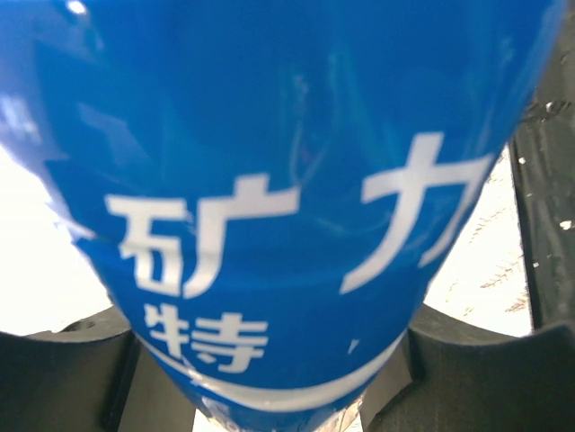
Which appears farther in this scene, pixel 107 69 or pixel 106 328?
pixel 106 328

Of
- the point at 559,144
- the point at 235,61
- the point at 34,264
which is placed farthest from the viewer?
the point at 34,264

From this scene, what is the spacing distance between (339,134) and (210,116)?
0.60 inches

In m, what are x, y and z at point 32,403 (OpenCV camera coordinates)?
(-0.034, 0.025, 0.047)

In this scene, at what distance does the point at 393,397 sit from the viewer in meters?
0.081

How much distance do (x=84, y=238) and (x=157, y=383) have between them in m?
0.051

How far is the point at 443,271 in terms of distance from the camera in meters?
0.236

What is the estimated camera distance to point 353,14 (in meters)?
0.036

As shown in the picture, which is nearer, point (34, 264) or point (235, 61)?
point (235, 61)

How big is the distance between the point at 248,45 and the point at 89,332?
0.065 metres

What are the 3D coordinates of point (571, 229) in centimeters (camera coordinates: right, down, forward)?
(19.6, 0.7, 23.4)

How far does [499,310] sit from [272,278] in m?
0.228

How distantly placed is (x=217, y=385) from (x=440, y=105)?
6.2 cm

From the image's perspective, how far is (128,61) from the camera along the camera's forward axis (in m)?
0.038

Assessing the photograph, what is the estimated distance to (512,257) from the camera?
23.2 cm

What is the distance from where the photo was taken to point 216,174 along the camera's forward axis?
43 mm

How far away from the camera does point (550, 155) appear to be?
251 mm

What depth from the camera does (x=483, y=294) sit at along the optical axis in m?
0.228

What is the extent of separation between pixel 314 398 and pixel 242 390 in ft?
0.051

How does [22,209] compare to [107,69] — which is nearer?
[107,69]

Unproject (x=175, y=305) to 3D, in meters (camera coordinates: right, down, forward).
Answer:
(-0.017, 0.014, 0.056)

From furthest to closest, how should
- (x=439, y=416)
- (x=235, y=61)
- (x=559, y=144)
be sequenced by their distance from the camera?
(x=559, y=144), (x=439, y=416), (x=235, y=61)

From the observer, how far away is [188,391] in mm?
78
